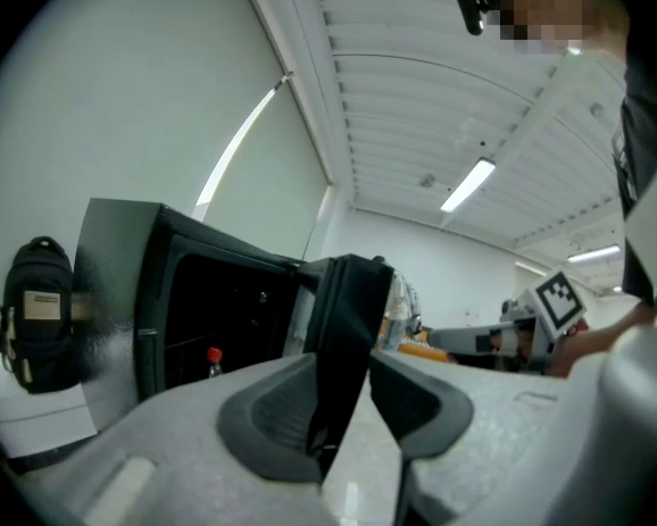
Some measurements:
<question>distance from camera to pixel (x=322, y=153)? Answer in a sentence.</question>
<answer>From where the picture was taken, pixel (x=322, y=153) is about 7.7 ft away.</answer>
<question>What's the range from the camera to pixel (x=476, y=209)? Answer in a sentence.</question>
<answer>Relative to the camera, pixel (x=476, y=209) sits at a depth of 8.8 ft.</answer>
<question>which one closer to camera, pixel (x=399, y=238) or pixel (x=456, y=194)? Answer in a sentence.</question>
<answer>Checking pixel (x=399, y=238) against pixel (x=456, y=194), the one with less depth is pixel (x=456, y=194).</answer>
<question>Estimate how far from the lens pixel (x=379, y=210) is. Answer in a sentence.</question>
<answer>Pixel (x=379, y=210) appears at a camera distance of 12.7 ft.</answer>
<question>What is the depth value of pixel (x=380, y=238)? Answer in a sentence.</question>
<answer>Pixel (x=380, y=238) appears at a camera distance of 13.0 ft.</answer>
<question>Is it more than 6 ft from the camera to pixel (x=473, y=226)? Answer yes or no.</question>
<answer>yes</answer>
